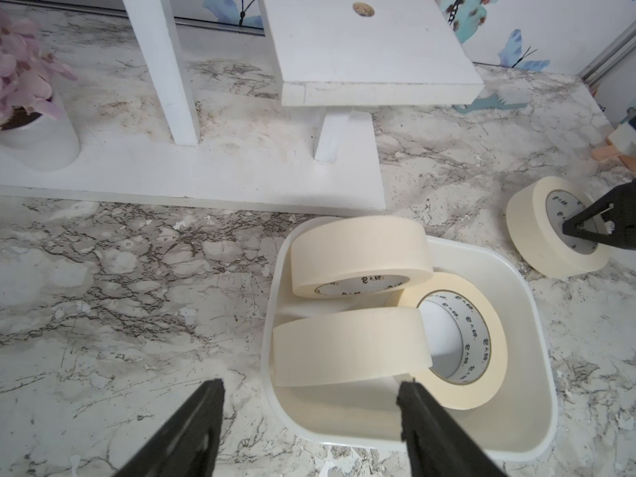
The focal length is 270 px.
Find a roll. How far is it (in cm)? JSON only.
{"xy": [366, 255], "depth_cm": 17.8}
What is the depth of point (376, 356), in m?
0.161
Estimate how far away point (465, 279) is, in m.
0.271
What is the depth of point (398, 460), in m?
0.241
